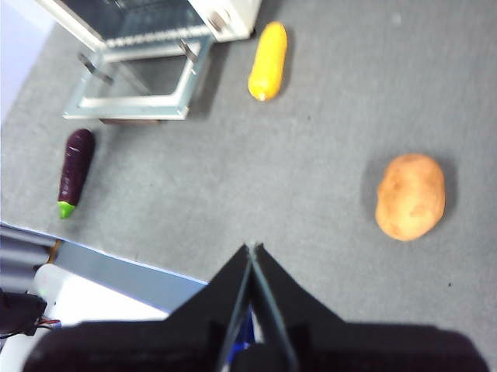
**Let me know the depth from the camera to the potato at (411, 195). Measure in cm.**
34.2 centimetres.

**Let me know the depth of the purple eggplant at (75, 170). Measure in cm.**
62.5 centimetres.

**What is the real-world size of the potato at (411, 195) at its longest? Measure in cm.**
9.0 centimetres.

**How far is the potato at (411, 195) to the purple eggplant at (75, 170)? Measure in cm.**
55.0 centimetres.

